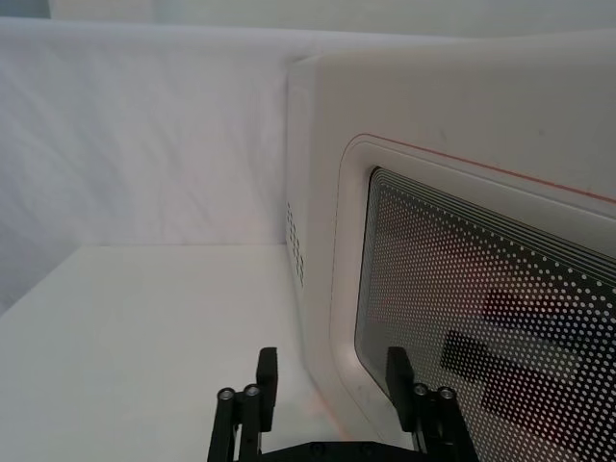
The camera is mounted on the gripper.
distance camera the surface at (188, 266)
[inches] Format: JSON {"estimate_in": 19.4}
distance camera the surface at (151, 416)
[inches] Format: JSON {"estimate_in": 11.3}
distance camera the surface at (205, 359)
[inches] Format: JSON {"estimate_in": 13.6}
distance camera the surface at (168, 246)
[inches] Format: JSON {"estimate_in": 21.2}
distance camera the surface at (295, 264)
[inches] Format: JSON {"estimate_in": 16.7}
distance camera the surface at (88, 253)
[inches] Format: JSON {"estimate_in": 20.1}
